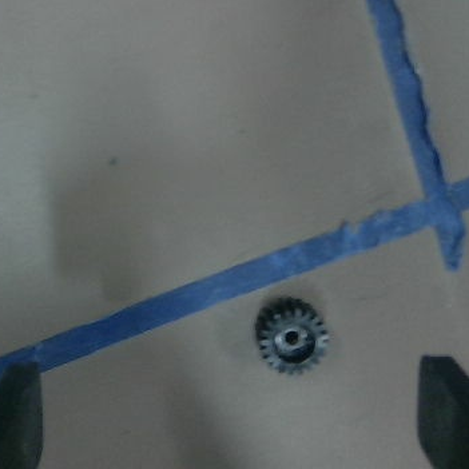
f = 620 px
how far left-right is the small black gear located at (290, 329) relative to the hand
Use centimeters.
2.4 centimeters right.

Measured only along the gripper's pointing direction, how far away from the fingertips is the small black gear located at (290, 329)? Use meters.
Around 0.039 meters.

